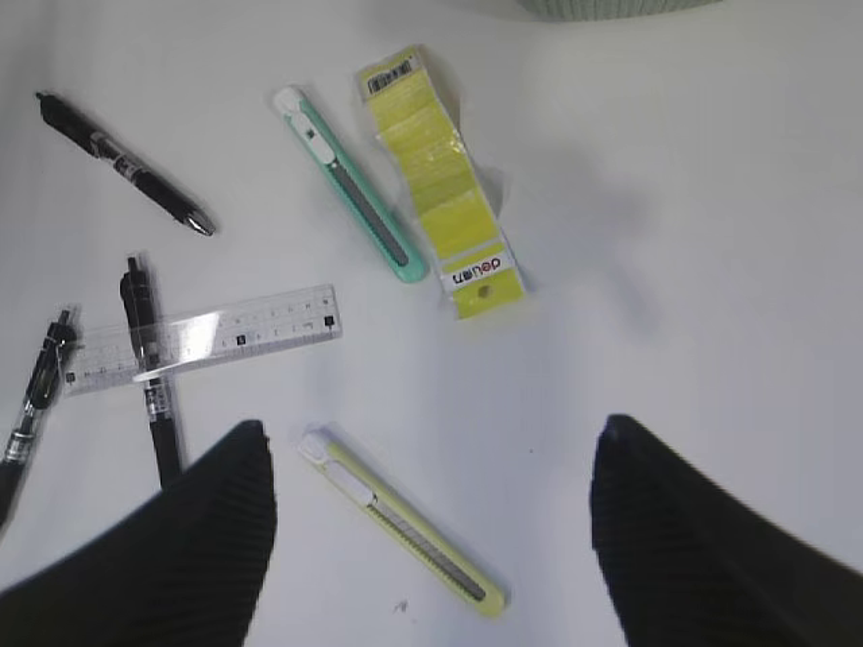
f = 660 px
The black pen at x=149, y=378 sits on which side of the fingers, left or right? left
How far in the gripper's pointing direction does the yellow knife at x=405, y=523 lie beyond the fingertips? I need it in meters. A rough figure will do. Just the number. 0.16
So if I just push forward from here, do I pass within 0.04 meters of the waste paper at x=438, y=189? yes
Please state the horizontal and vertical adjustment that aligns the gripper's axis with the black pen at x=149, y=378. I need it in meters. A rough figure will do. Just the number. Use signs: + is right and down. -0.15, 0.12
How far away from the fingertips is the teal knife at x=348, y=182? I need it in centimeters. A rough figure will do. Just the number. 25
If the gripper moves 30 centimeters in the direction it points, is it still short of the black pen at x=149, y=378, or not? no
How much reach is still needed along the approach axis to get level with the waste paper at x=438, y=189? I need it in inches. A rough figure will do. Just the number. 9
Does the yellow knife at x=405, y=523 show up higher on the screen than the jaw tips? no
